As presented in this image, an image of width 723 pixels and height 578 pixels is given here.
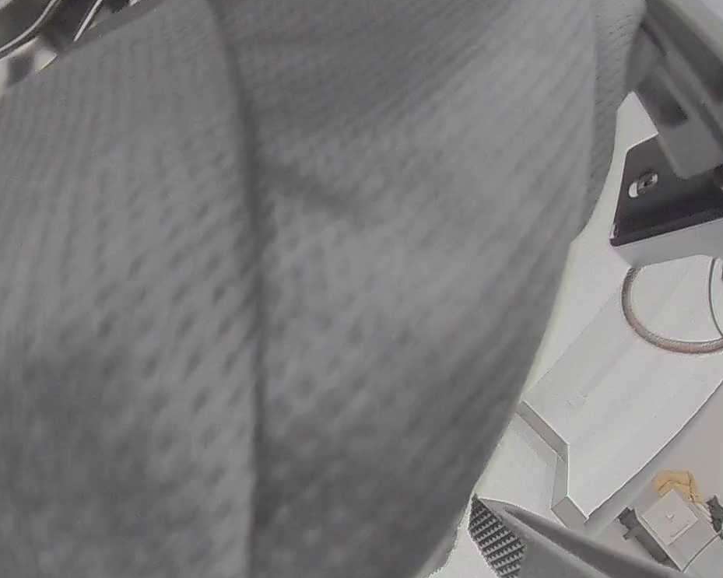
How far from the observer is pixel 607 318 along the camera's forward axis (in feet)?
6.469

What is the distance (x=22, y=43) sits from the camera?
0.799 ft

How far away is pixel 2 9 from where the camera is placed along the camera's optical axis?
21.5cm

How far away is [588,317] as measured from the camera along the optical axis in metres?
1.950

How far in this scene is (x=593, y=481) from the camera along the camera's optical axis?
1442 mm

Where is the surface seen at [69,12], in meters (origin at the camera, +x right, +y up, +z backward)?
(-0.243, 0.254, -0.258)

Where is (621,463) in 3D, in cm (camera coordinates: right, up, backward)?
(105.5, -66.3, -144.4)

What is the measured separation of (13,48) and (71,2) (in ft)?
0.220

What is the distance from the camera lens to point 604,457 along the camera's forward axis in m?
1.539

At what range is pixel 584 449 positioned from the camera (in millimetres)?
1819

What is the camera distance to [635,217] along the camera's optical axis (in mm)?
135

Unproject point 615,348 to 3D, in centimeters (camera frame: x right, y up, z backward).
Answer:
(131.6, -28.7, -197.4)

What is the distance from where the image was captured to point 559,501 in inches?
56.84
